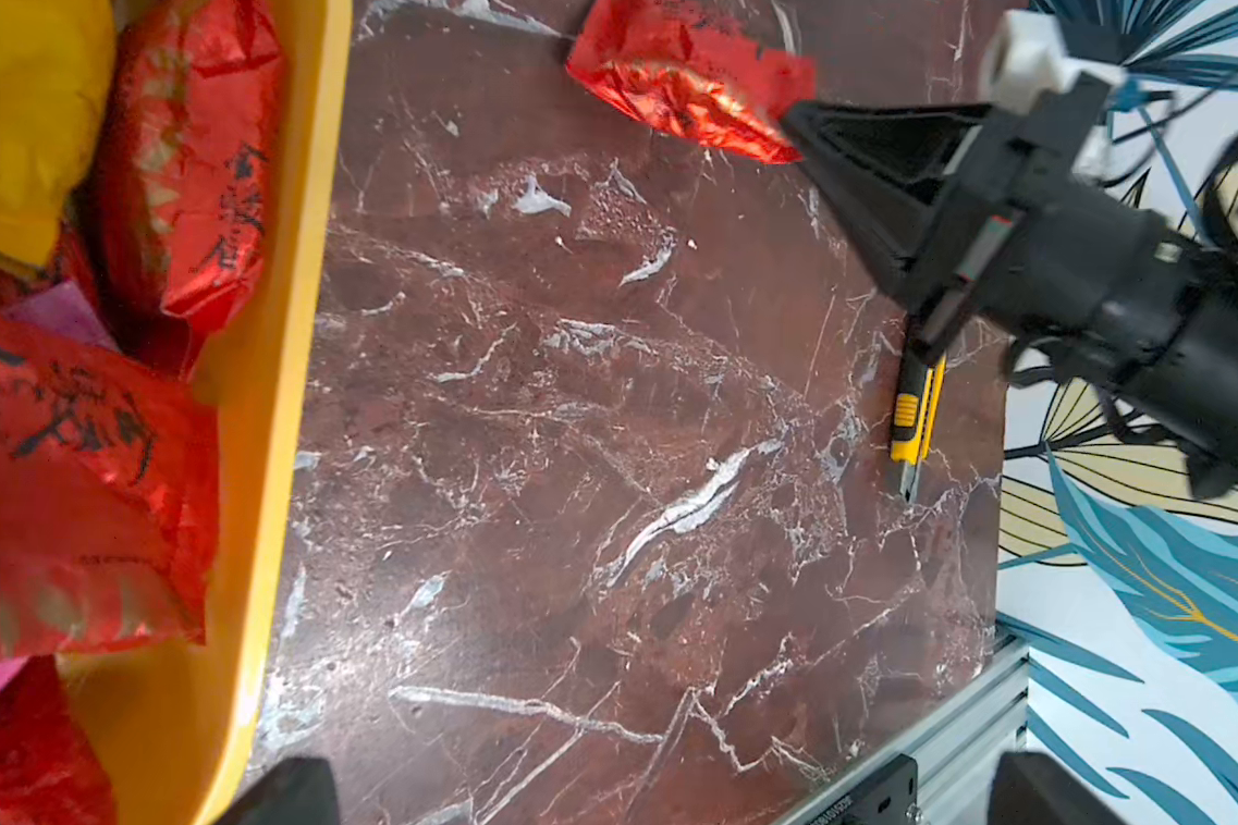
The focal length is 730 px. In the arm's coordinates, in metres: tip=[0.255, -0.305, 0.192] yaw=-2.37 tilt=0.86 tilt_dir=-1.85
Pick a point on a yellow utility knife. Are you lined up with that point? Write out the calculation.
Yellow utility knife: at (920, 407)
Going straight down, the gripper lands at: (238, 517)
Offset right in the picture ≈ 0.383 m
Offset up in the picture ≈ -0.002 m
Picture right, in the arm's axes = (cos(yaw), sin(yaw)) = (cos(-2.37), sin(-2.37)) = (-0.717, -0.697)
Picture up, in the arm's axes = (-sin(yaw), cos(yaw)) = (0.697, -0.717)
Move = offset right × picture right + offset up × picture up = 0.383 × (-0.717, -0.697) + (-0.002) × (0.697, -0.717) = (-0.276, -0.266) m
New position = tip + move = (0.255, -0.305) + (-0.276, -0.266) = (-0.021, -0.571) m
Length of the move = √((-0.276)² + (-0.266)²) = 0.383 m
Lined up (within 0.02 m)? 0.383 ≥ 0.02, so no
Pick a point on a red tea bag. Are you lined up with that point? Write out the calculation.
Red tea bag: at (659, 58)
Going straight down, the gripper lands at: (238, 517)
Offset right in the picture ≈ 0.144 m
Offset up in the picture ≈ 0.148 m
Picture right, in the arm's axes = (cos(yaw), sin(yaw)) = (cos(-2.37), sin(-2.37)) = (-0.717, -0.697)
Picture up, in the arm's axes = (-sin(yaw), cos(yaw)) = (0.697, -0.717)
Move = offset right × picture right + offset up × picture up = 0.144 × (-0.717, -0.697) + 0.148 × (0.697, -0.717) = (0.000, -0.206) m
New position = tip + move = (0.255, -0.305) + (0.000, -0.206) = (0.255, -0.511) m
Length of the move = √(0.000² + (-0.206)²) = 0.206 m
Lined up (within 0.02 m)? 0.206 ≥ 0.02, so no
